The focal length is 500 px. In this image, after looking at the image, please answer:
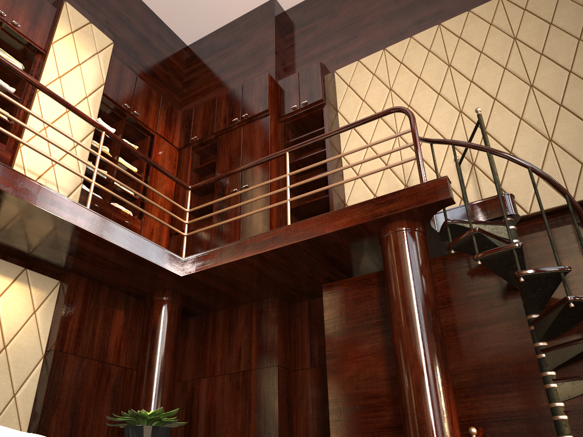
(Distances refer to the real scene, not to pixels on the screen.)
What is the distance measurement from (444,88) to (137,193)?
2971 millimetres

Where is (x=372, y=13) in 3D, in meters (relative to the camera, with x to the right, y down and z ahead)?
(0.93, -2.37, 5.82)

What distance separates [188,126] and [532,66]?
364cm

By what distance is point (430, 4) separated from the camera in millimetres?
5391

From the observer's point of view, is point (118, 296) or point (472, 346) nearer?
point (472, 346)

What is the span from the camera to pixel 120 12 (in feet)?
20.1

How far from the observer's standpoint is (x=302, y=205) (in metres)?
4.82

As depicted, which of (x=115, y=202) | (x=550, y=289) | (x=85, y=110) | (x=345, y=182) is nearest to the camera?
(x=550, y=289)

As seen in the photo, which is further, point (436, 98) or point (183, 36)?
point (183, 36)

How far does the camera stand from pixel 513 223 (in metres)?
3.32

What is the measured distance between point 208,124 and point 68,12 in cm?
174

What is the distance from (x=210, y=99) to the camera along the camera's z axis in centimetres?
590

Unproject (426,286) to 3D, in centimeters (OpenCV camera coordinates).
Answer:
(83, 42, 312)

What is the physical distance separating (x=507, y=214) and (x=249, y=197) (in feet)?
8.06

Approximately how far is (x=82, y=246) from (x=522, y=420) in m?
3.02

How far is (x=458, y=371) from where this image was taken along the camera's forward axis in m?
3.12

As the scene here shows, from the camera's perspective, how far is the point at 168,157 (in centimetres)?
564

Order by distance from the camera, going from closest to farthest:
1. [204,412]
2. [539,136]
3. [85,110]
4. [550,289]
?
[550,289]
[539,136]
[204,412]
[85,110]

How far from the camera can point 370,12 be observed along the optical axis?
19.2ft

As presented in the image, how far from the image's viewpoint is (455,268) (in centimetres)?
340

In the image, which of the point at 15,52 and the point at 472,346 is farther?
the point at 15,52

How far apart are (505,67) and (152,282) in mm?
3624

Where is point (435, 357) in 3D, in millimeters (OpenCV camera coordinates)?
(826, 799, 2900)
